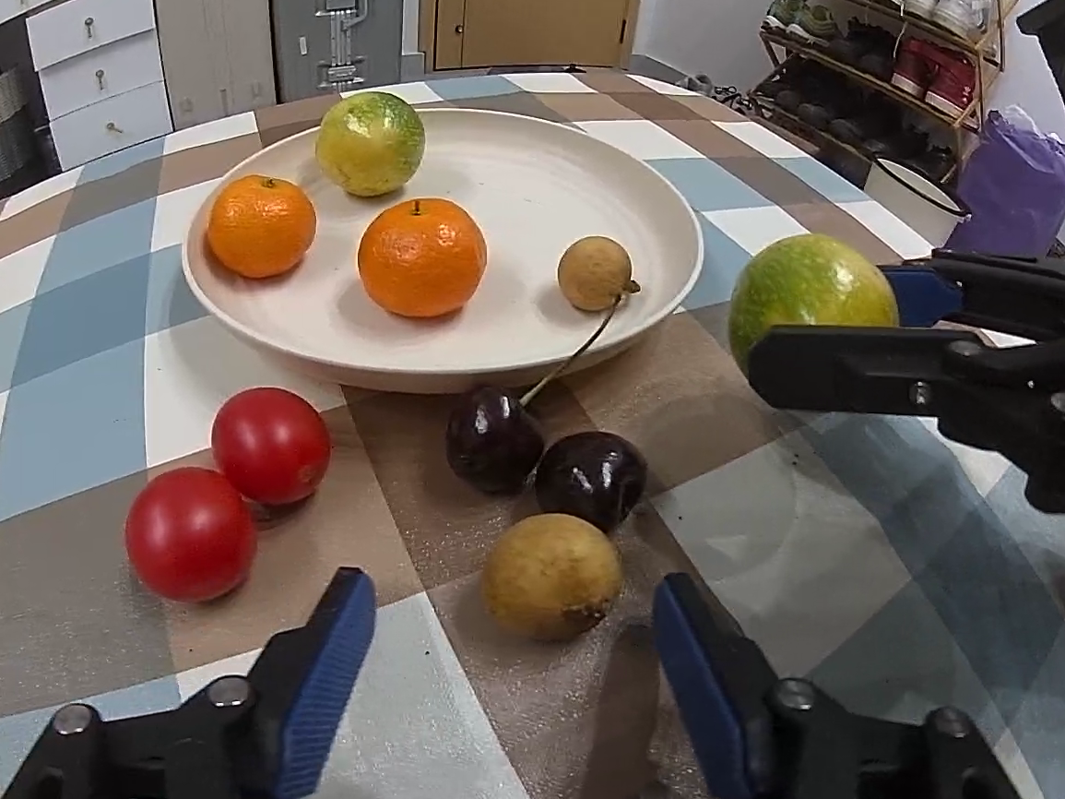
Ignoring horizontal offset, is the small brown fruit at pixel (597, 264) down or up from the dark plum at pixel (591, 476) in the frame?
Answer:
up
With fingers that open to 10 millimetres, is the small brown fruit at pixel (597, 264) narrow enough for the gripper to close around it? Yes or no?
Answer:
no
